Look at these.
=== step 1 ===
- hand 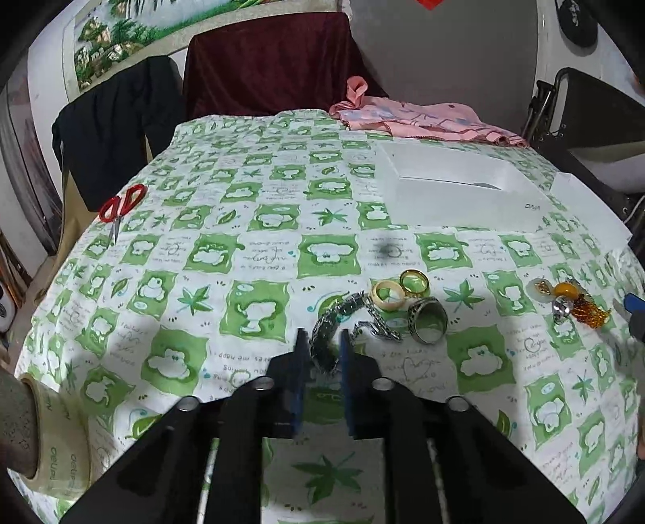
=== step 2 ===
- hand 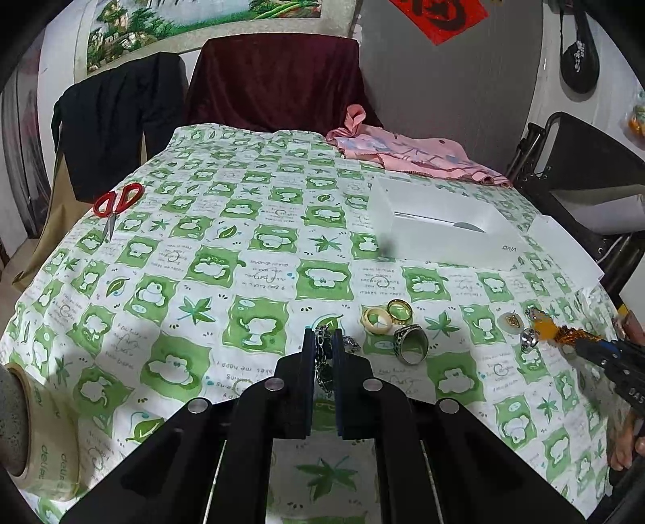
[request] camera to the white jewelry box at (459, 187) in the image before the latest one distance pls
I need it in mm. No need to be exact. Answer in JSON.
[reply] {"estimate_mm": 177}
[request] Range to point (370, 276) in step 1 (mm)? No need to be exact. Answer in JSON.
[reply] {"estimate_mm": 168}
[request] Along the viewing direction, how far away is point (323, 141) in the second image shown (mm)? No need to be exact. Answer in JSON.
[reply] {"estimate_mm": 510}
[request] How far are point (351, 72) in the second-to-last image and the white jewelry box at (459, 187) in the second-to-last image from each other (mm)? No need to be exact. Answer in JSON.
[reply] {"estimate_mm": 505}
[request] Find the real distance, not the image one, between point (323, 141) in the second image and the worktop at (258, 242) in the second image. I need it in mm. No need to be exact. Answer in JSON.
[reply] {"estimate_mm": 400}
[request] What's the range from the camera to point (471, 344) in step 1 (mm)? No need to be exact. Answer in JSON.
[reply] {"estimate_mm": 129}
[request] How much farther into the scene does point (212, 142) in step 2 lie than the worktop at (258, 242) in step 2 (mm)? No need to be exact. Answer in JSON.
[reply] {"estimate_mm": 248}
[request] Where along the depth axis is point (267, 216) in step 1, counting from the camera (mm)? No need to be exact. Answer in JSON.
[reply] {"estimate_mm": 218}
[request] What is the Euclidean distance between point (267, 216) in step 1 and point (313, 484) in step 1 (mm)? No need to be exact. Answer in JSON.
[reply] {"estimate_mm": 206}
